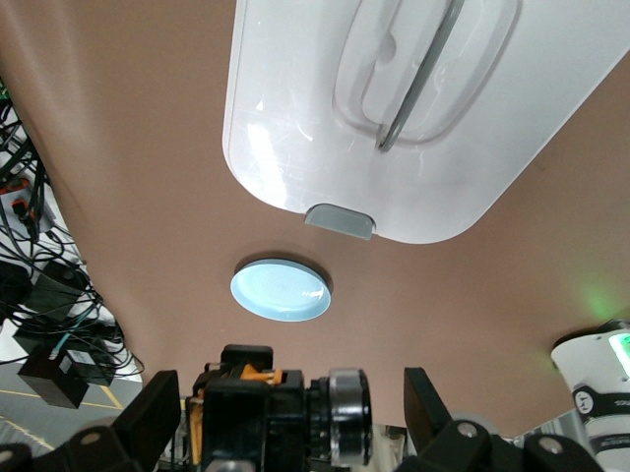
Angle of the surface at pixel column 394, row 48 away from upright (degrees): 79°
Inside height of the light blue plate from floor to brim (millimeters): 11 mm
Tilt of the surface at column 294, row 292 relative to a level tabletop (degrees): 2°
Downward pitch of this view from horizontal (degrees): 43°
